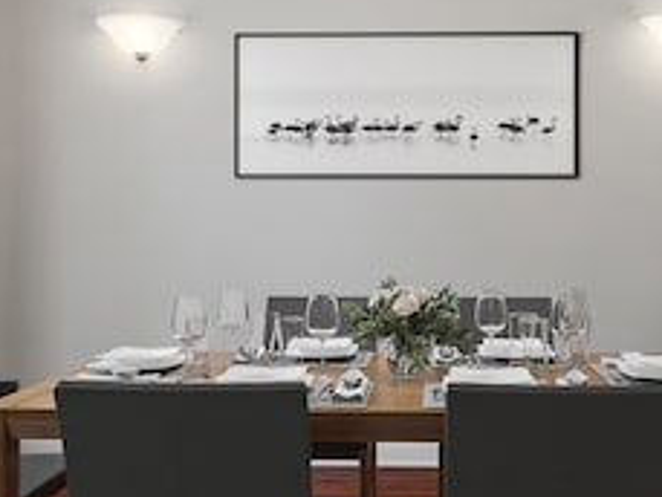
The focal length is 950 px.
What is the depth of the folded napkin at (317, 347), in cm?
274.4
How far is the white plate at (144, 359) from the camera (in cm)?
252.5
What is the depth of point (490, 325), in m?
2.680
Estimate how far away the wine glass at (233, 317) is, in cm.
259.0
